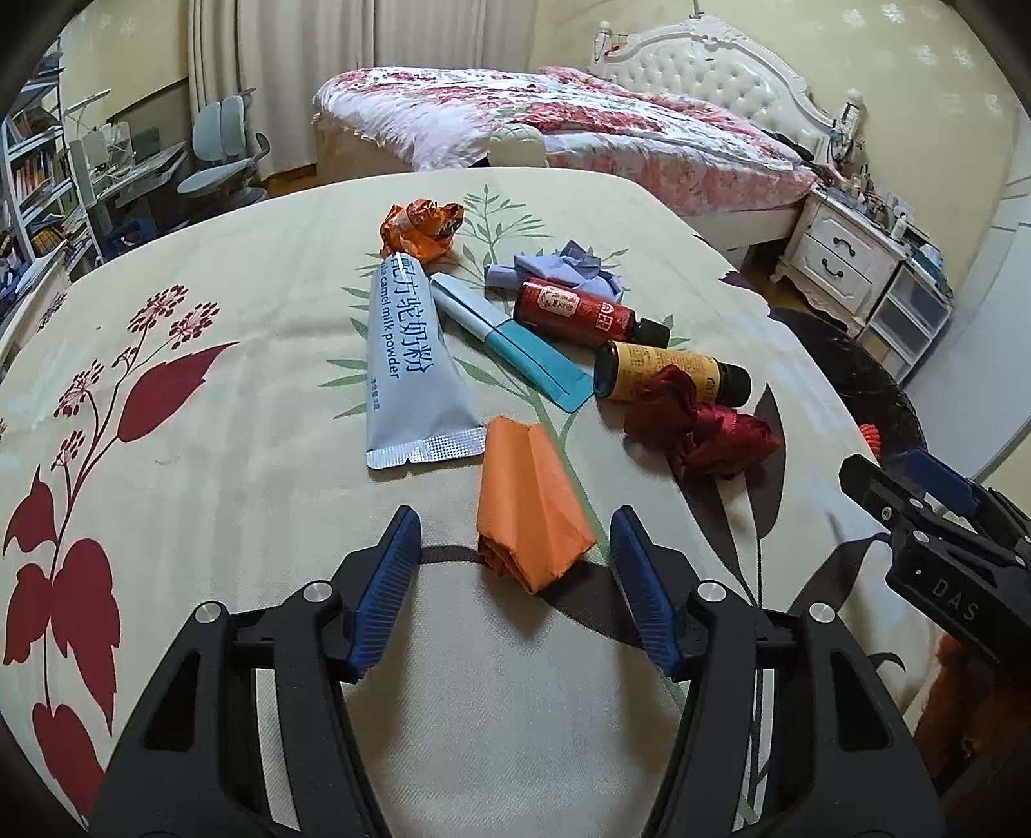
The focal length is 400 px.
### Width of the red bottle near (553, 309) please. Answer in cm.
2.3cm

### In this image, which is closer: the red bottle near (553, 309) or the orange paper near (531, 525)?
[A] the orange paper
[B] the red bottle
A

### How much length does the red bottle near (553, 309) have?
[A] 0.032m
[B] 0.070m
B

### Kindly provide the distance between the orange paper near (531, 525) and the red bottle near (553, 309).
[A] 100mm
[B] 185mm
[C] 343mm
A

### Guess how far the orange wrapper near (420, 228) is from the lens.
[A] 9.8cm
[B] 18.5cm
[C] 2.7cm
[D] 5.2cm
B

